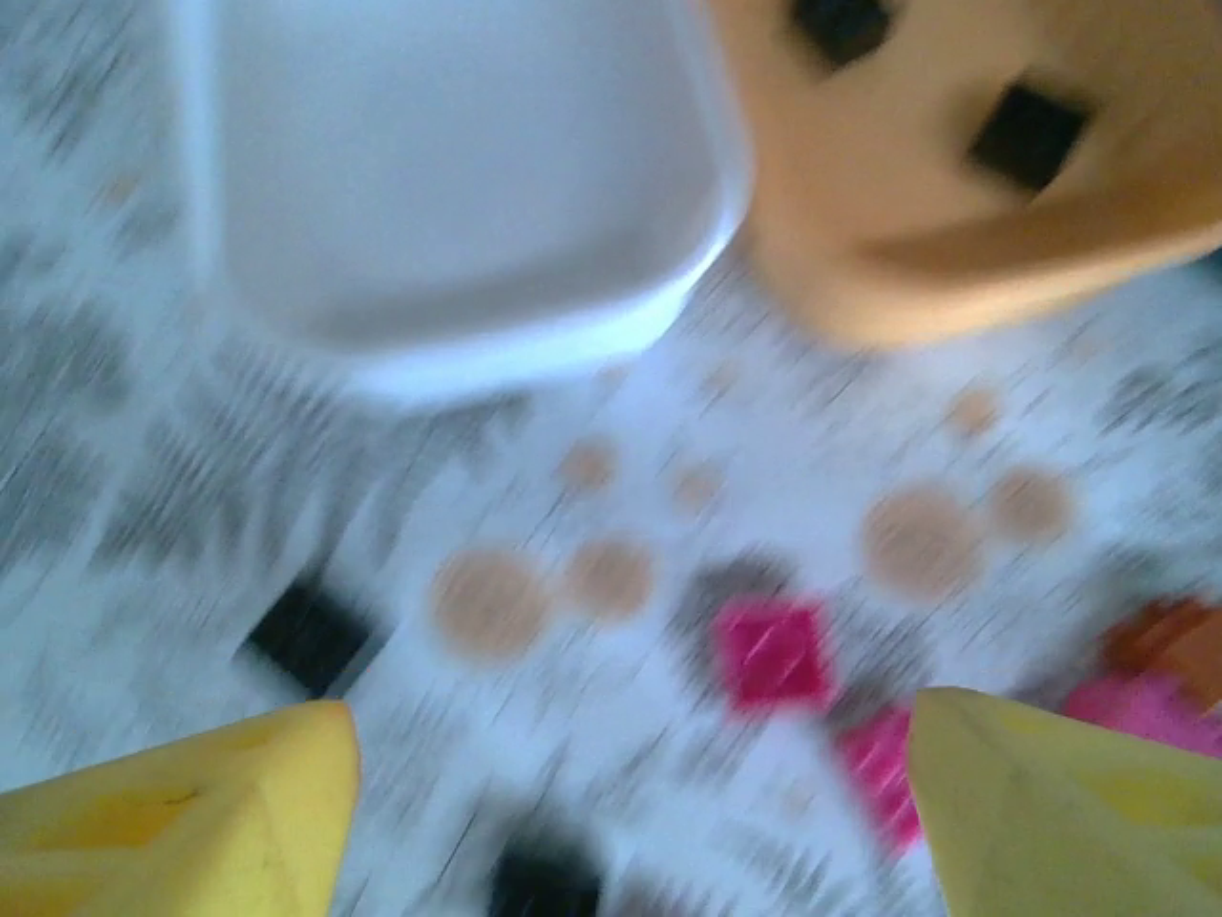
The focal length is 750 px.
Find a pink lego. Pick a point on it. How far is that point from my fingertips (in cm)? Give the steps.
Where the fingertips would meet: pixel (631, 732), depth ≈ 9.4 cm
Pink lego: pixel (770, 639), depth ≈ 22.4 cm
Forward = object depth − fingertip depth = 22.4 − 9.4 = 13.0 cm
Right of the fingertips ≈ 4.4 cm
Down from the fingertips ≈ 2.0 cm
Distance = √(forward² + right² + down²) = √(13.0² + 4.4² + 2.0²) = 13.9 cm
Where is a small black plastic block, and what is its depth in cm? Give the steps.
Pixel: (1028, 134)
Edges: (992, 113), (1067, 154)
Span in the image = √((1067 − 992)² + (154 − 113)²) = 85 px
Real span ≈ 3.0 cm
Depth = focal length × real span / span in the image = 750 × 3.0 / 85 = 26.5 cm
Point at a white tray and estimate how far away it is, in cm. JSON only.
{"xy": [472, 195], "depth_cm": 28.7}
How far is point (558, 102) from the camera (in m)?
0.298
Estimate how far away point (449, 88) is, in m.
0.301
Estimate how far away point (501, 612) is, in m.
0.248
